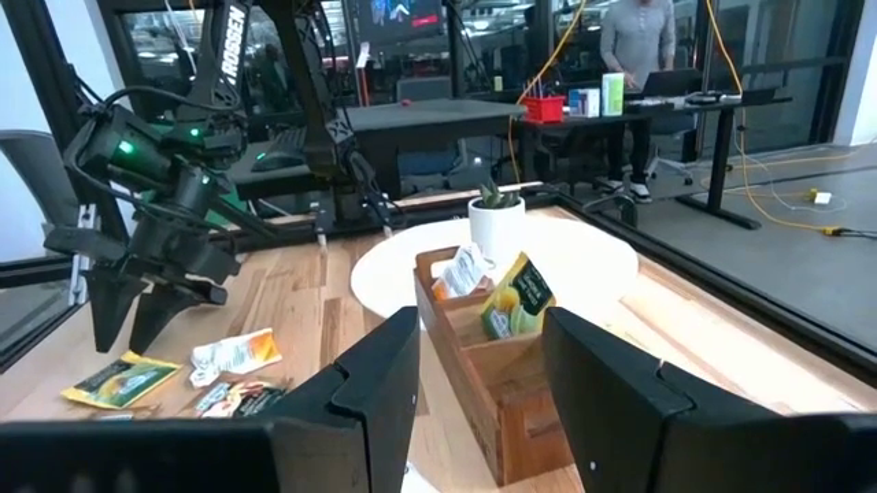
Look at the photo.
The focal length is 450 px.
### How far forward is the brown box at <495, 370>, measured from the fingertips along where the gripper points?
19.2 centimeters

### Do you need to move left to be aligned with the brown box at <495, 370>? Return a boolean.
false

